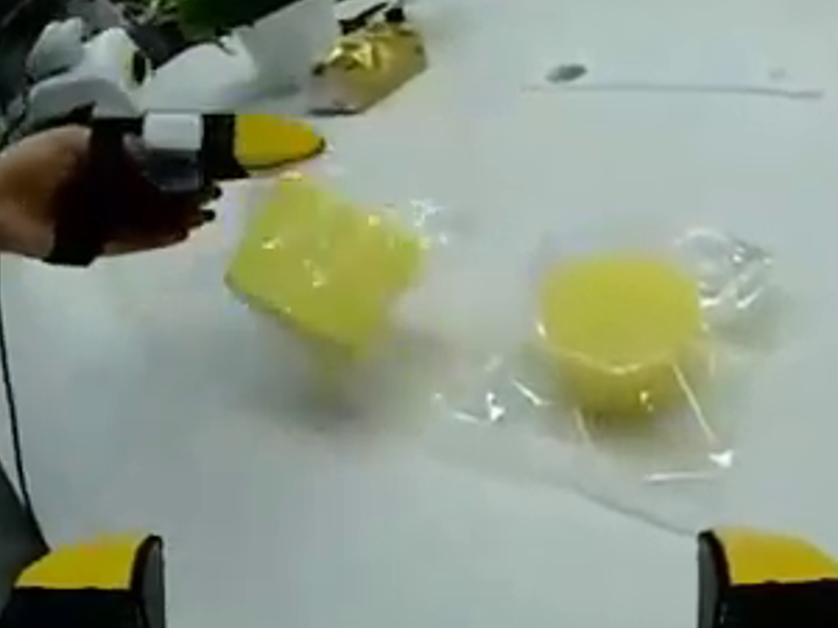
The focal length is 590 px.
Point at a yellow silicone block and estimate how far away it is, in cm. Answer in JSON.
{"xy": [322, 263], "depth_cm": 31.2}
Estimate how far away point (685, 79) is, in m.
0.475
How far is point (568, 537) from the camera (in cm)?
22.0
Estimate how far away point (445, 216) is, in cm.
43.3
